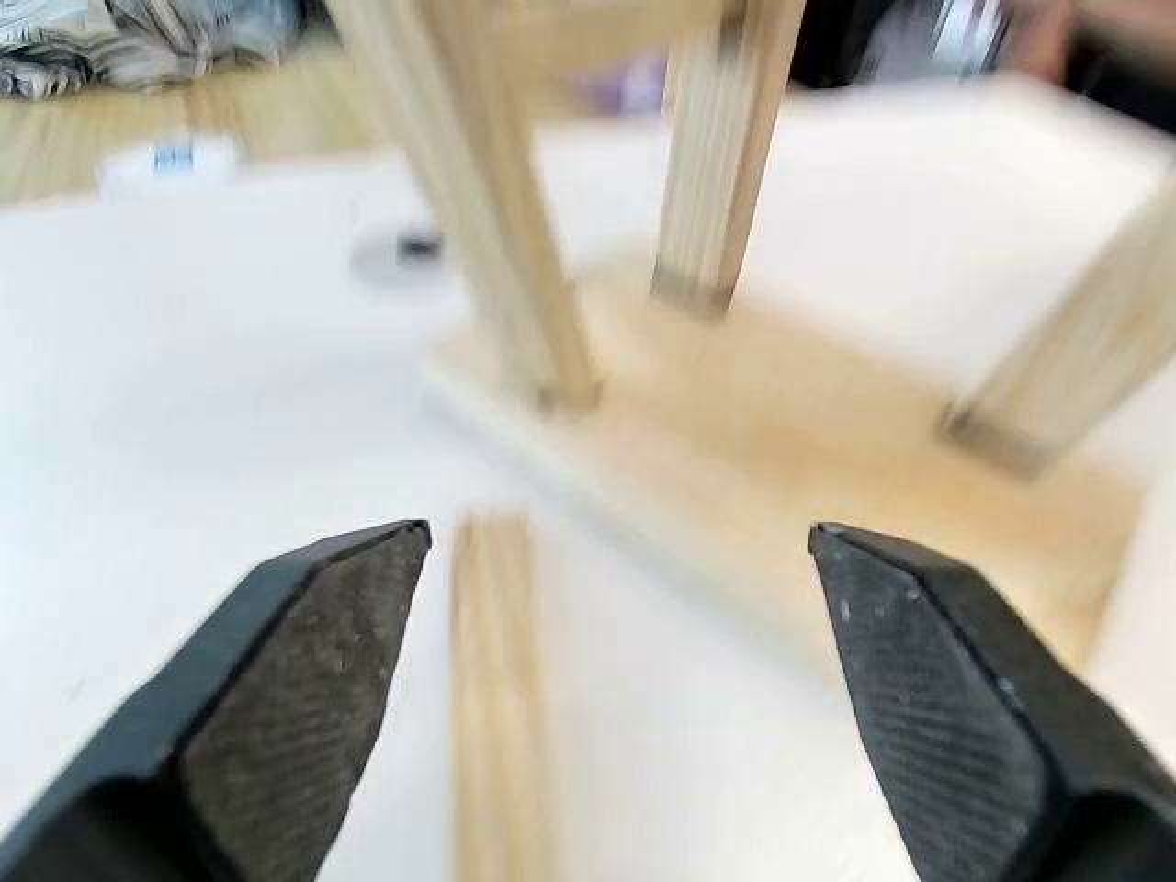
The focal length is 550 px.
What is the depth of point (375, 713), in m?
0.082
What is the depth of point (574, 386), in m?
0.215
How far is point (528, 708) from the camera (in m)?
0.171
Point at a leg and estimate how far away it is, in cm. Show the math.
Position in the image: (732, 72)
Edge pixels: (675, 139), (764, 159)
Apparent size = √((764 − 675)² + (159 − 139)²) = 91 px
Actual size ≈ 3.7 cm
Distance = focal length × actual size / apparent size = 550 × 3.7 / 91 = 22.4 cm
